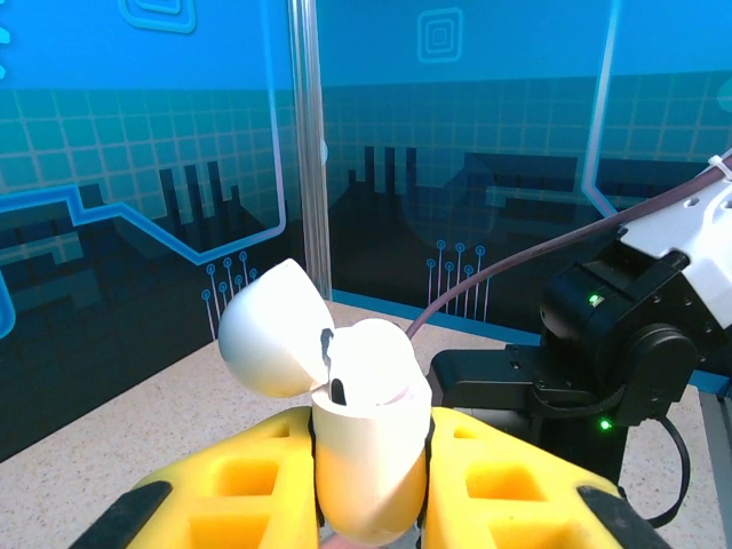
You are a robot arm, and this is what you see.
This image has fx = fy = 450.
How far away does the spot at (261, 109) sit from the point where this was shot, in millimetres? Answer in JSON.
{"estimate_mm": 774}
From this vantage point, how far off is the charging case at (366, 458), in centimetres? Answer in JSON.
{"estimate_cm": 7.2}
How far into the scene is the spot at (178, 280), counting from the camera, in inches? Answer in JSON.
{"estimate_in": 27.1}
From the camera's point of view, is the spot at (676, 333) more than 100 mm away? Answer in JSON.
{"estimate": true}
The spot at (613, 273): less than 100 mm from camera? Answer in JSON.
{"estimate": false}
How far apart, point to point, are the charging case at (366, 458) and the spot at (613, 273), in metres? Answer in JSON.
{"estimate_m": 0.224}
